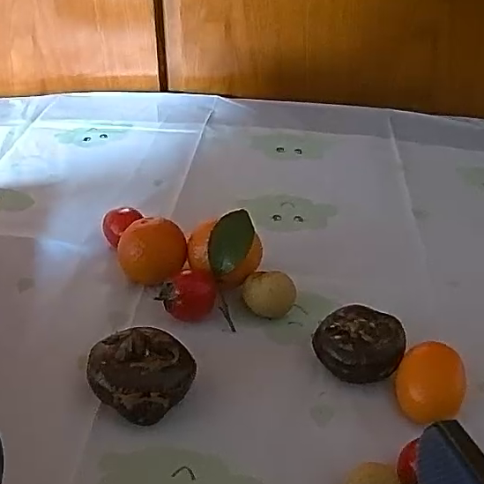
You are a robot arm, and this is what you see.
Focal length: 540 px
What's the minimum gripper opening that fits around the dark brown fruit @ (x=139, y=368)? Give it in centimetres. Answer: ~4.5 centimetres
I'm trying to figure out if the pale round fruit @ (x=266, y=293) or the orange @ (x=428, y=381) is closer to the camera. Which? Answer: the orange
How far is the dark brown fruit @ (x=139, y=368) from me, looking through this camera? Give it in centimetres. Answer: ~23.3 centimetres
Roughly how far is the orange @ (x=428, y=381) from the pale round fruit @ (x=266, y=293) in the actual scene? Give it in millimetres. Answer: ~96 millimetres
